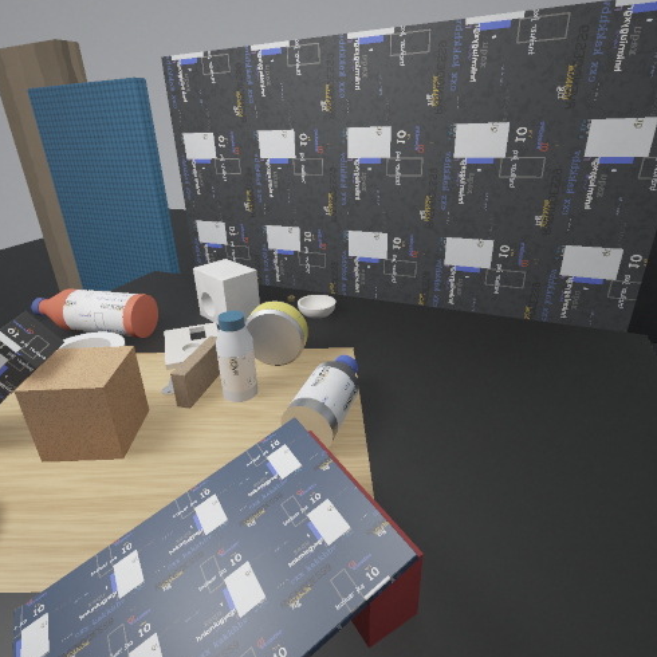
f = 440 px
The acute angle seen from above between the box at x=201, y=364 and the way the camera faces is 15°.
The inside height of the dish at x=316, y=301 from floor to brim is 1.9 cm.
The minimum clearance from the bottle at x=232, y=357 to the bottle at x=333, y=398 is 7.0 cm.
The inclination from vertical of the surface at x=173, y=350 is 90°.
